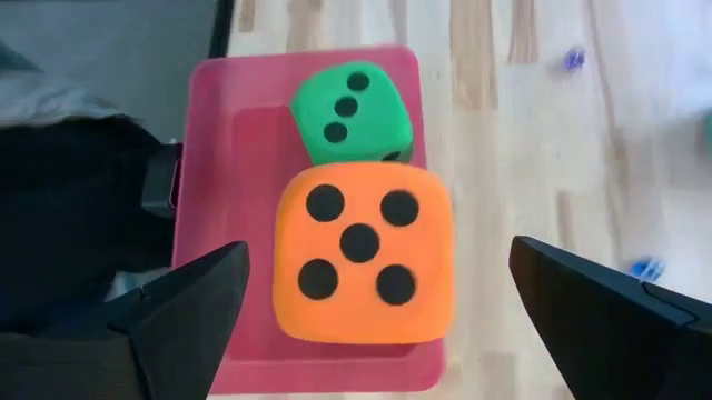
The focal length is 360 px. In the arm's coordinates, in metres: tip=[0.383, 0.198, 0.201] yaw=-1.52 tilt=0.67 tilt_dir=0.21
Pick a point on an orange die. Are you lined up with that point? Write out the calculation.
Orange die: pixel (362, 252)
Going straight down, the gripper lands at: (393, 274)
Offset right in the picture ≈ -0.013 m
Offset up in the picture ≈ 0.010 m
Picture right, in the arm's axes = (cos(yaw), sin(yaw)) = (cos(-1.52), sin(-1.52)) = (0.051, -0.999)
Picture up, in the arm's axes = (-sin(yaw), cos(yaw)) = (0.999, 0.051)
Move = offset right × picture right + offset up × picture up = -0.013 × (0.051, -0.999) + 0.010 × (0.999, 0.051) = (0.009, 0.013) m
Target = tip + move = (0.383, 0.198) + (0.009, 0.013) = (0.392, 0.211) m
Length of the move = √(0.009² + 0.013²) = 0.016 m
Lined up (within 0.02 m)? 0.016 < 0.02, so yes
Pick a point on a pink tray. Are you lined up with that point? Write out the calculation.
Pink tray: pixel (238, 132)
Going straight down, the gripper lands at: (393, 274)
Offset right in the picture ≈ -0.148 m
Offset up in the picture ≈ 0.151 m
Picture right, in the arm's axes = (cos(yaw), sin(yaw)) = (cos(-1.52), sin(-1.52)) = (0.051, -0.999)
Picture up, in the arm's axes = (-sin(yaw), cos(yaw)) = (0.999, 0.051)
Move = offset right × picture right + offset up × picture up = -0.148 × (0.051, -0.999) + 0.151 × (0.999, 0.051) = (0.143, 0.156) m
Target = tip + move = (0.383, 0.198) + (0.143, 0.156) = (0.526, 0.354) m
Length of the move = √(0.143² + 0.156²) = 0.212 m
Lined up (within 0.02 m)? 0.212 ≥ 0.02, so no
